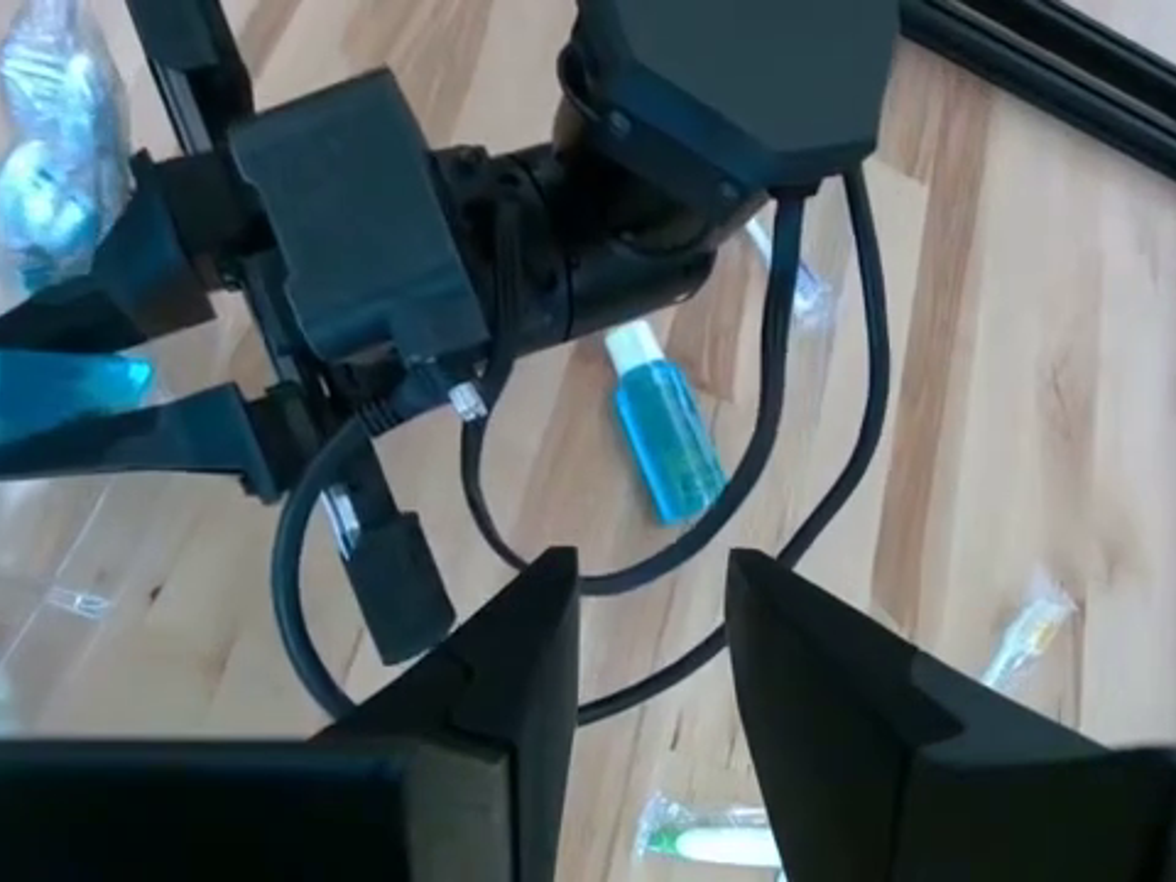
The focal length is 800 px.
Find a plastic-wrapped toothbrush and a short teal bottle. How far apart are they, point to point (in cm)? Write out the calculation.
Plastic-wrapped toothbrush: pixel (814, 292), depth: about 42.0 cm
Short teal bottle: pixel (657, 407), depth: about 35.4 cm
Offset in the image plane: about 11.0 cm
Depth offset = 42.0 - 35.4 = 6.6 cm
Distance = sqrt(offset in the image plane^2 + depth offset^2) = sqrt(11.0^2 + 6.6^2) = 12.8 cm
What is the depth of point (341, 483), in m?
0.19
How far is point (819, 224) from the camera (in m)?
0.43
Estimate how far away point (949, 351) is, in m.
0.44
